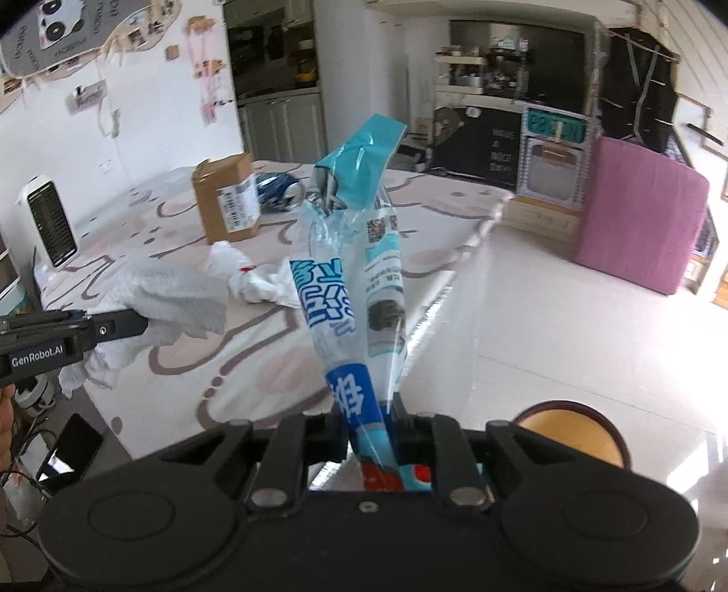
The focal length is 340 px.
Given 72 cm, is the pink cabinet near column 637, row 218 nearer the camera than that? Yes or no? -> No
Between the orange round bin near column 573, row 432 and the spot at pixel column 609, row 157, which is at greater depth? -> I think the spot at pixel column 609, row 157.
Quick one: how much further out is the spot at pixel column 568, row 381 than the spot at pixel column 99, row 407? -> Around 87.4 cm deeper.
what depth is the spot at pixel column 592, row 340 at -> About 127.3 cm.
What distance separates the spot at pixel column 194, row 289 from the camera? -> Around 19.0 cm.
